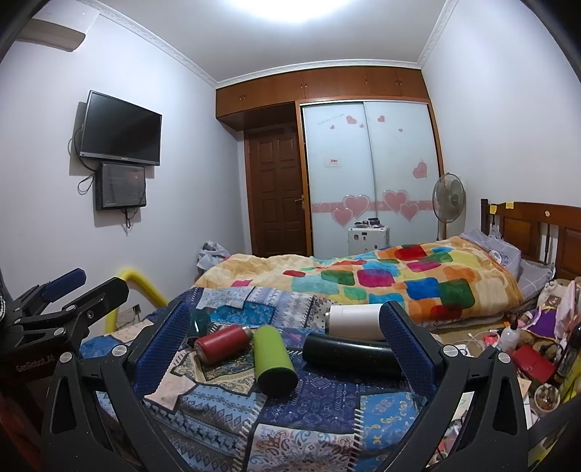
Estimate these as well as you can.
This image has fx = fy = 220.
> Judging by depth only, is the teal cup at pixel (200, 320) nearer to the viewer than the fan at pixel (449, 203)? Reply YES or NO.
YES
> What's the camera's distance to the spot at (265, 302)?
Roughly 76.1 centimetres from the viewpoint.
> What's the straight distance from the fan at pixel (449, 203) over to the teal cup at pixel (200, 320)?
~193.0 centimetres
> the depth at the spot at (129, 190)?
About 118.4 centimetres from the camera.
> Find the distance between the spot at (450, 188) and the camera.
Somewhere near 147.2 centimetres.
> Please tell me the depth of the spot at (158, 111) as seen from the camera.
Around 143.6 centimetres.
